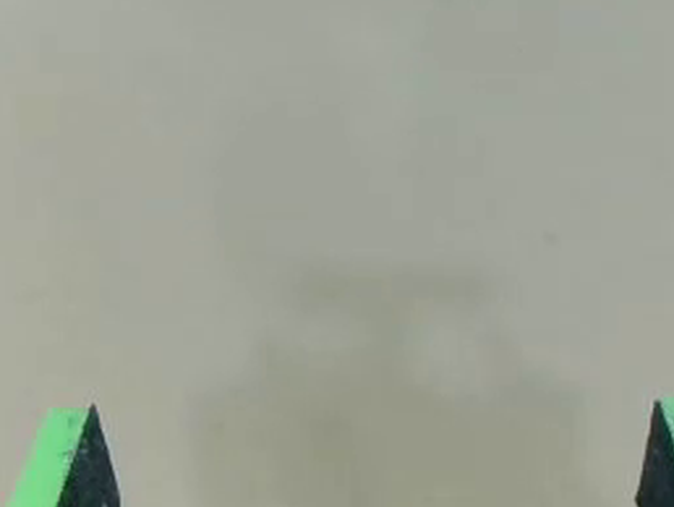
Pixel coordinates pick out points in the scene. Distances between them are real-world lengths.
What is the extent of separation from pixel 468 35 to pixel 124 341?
0.210 metres

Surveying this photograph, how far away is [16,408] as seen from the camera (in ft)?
1.374

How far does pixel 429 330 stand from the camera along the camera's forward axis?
0.411 meters

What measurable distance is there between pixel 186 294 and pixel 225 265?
0.86 inches

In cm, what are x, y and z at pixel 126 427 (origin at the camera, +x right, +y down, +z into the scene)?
(-9.4, 7.8, 41.5)

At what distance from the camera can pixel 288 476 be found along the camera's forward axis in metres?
0.407

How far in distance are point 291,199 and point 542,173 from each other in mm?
112

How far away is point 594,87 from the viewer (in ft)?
1.375

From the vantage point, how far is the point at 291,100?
428 mm

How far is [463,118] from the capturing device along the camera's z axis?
1.383ft

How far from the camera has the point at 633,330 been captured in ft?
1.327

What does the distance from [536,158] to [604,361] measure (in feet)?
0.314

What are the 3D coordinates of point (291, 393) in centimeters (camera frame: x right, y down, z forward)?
(-2.0, 6.1, 41.1)

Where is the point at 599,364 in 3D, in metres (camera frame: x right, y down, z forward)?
(0.114, 0.050, 0.404)

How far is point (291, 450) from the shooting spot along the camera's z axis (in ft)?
1.340

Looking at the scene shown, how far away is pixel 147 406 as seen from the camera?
1.362 ft

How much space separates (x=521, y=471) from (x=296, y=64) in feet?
0.684

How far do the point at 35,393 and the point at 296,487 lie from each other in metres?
0.126
